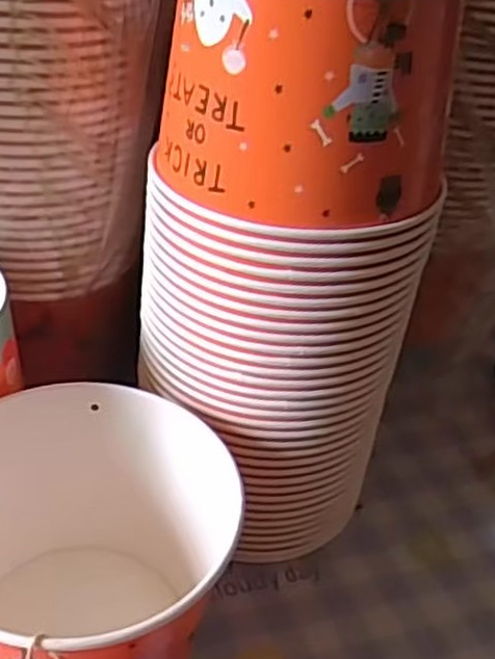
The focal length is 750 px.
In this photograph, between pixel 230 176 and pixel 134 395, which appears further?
pixel 134 395

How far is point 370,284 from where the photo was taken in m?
0.402

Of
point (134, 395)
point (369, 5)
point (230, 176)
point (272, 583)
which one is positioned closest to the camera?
point (369, 5)

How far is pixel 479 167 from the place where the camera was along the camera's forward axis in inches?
23.12

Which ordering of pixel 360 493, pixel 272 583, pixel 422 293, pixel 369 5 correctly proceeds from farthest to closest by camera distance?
1. pixel 422 293
2. pixel 360 493
3. pixel 272 583
4. pixel 369 5

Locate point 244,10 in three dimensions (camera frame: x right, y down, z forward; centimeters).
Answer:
(-0.1, -13.9, 33.2)

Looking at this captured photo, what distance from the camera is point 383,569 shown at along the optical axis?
52.5 centimetres

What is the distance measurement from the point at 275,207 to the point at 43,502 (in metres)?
0.231

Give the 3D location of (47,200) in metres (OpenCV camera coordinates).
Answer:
(-0.125, -0.081, 0.466)

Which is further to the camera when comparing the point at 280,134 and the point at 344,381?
the point at 344,381

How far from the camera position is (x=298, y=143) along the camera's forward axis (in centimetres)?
35.1

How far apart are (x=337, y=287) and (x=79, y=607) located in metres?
0.261

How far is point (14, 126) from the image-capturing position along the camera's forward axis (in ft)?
1.426

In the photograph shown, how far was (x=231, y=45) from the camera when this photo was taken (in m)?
0.342

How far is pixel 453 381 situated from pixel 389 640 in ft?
0.860

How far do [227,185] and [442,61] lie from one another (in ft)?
0.385

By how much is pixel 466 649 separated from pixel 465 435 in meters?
0.208

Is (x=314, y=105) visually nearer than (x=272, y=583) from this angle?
Yes

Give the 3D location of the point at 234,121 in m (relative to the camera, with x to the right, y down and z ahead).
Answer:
(-0.006, -0.097, 0.355)

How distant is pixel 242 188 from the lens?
14.48 inches

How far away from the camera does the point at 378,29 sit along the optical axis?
12.96 inches

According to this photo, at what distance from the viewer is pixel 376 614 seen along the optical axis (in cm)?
49.3

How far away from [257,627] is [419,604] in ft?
0.372
